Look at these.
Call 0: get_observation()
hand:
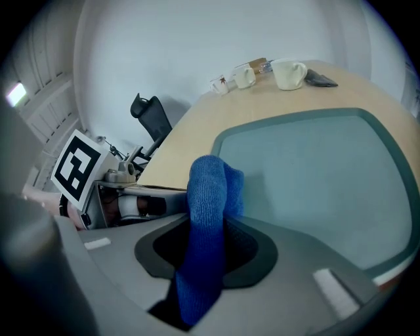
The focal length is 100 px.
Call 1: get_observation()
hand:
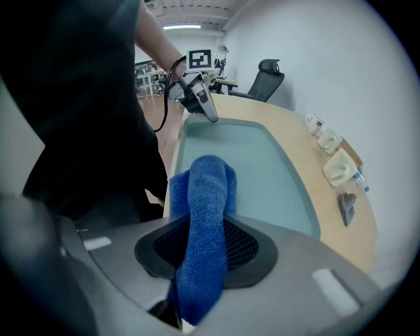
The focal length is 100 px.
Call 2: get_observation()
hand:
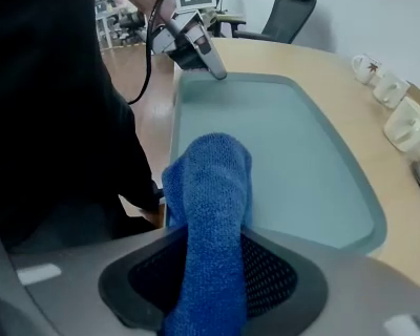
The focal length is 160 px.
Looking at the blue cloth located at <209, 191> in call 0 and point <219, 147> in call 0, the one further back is point <219, 147> in call 0.
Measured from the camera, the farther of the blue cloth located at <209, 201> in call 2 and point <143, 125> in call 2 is point <143, 125> in call 2.
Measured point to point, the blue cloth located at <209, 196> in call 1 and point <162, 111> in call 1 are 2.56 meters apart.
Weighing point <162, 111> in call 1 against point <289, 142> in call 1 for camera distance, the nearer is point <289, 142> in call 1.
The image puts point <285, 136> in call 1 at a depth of 0.30 meters.
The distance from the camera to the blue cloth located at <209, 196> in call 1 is 0.10 meters.
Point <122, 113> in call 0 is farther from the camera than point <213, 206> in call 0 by 1.09 meters.
